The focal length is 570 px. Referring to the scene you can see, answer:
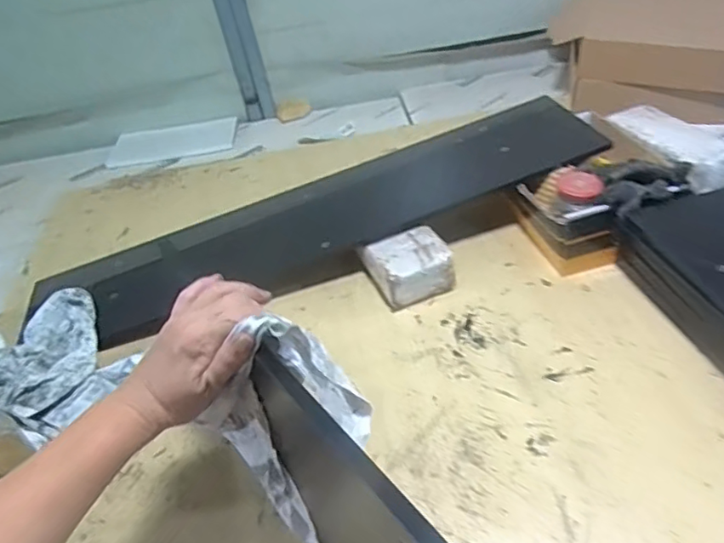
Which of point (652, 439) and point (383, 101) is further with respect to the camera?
point (383, 101)

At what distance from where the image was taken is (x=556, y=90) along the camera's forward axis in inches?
56.08

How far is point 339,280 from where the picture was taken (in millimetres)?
901

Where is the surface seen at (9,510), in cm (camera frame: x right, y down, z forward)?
(-21.9, 14.9, 37.5)

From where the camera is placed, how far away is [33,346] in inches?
33.14

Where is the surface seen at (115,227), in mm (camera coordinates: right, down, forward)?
(-470, -84, 1129)

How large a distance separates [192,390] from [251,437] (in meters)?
0.118

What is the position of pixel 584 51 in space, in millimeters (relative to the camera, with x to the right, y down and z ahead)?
(478, -471, 1174)

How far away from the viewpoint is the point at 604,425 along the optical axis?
632 mm

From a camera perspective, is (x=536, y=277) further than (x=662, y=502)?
Yes

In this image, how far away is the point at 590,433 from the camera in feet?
2.056

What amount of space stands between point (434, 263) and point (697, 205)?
0.358 meters

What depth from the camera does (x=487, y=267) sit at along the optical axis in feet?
2.871

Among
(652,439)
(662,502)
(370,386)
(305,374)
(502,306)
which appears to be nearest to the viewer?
(305,374)

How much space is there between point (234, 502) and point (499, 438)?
304 millimetres

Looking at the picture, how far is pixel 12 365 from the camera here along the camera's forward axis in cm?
81.9

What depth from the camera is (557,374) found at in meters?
0.696

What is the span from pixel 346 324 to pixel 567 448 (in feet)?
1.143

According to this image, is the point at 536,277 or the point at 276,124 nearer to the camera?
the point at 536,277

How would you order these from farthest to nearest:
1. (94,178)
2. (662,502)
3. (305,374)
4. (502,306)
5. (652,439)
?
(94,178) → (502,306) → (652,439) → (662,502) → (305,374)

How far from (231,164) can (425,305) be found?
627mm

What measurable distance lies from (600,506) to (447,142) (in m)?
0.636

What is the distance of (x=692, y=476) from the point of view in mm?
563
